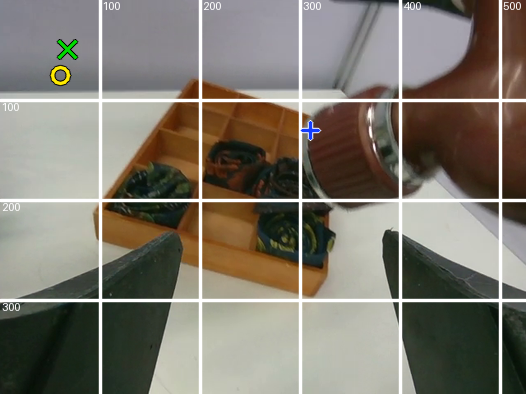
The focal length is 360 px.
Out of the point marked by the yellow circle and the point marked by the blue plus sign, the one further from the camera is the point marked by the yellow circle.
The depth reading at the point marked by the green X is 58.6 centimetres.
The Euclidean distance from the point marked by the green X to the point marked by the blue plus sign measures 61.5 centimetres.
